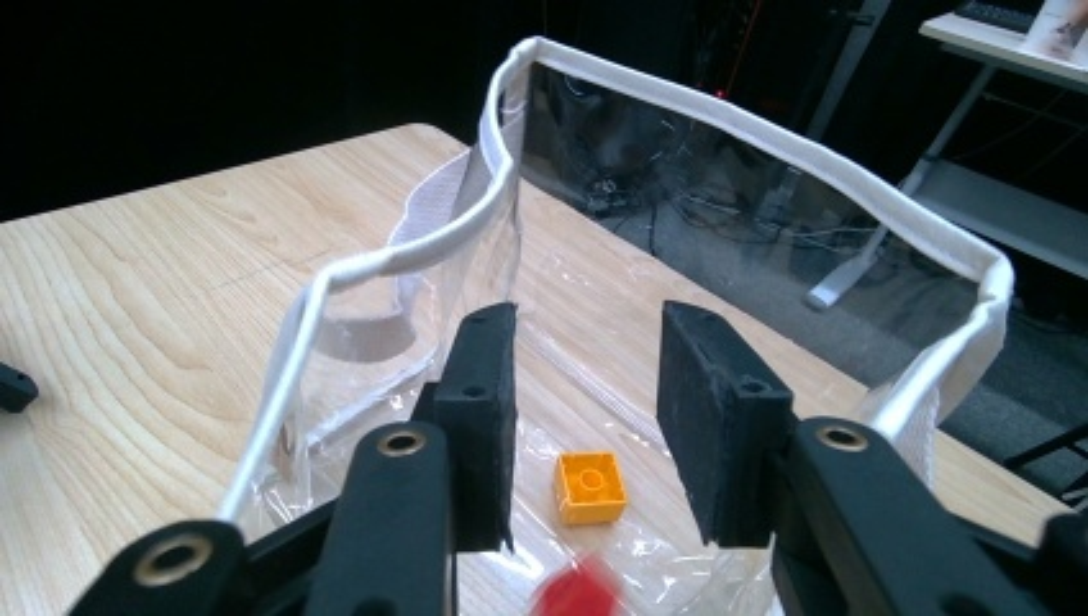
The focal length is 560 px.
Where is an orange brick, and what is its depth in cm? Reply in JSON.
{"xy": [591, 491], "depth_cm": 28.8}
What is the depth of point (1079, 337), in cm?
171.7
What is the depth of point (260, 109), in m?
1.042
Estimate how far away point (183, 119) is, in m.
0.949
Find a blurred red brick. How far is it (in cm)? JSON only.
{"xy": [573, 591], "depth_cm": 26.5}
